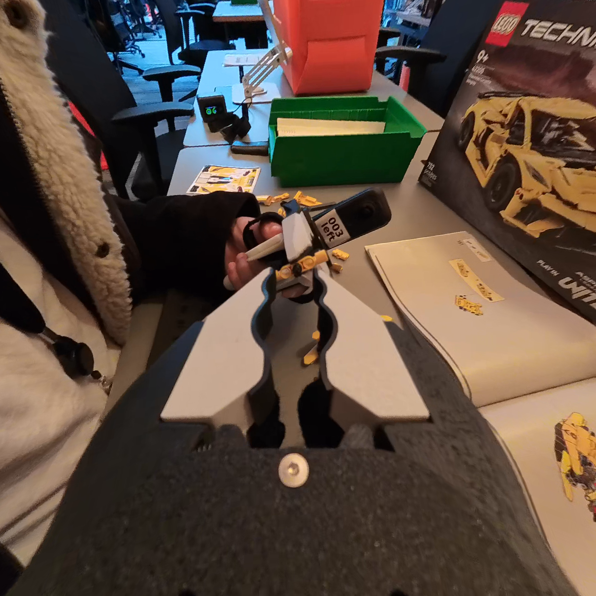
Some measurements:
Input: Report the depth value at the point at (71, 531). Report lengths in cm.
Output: 4.5
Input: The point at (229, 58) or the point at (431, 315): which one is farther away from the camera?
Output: point at (229, 58)
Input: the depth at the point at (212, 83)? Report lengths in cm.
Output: 98.7
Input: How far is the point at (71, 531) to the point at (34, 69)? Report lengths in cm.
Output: 26.8
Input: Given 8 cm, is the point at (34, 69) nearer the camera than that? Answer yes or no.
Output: No.
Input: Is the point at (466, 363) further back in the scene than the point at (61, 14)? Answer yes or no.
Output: No.
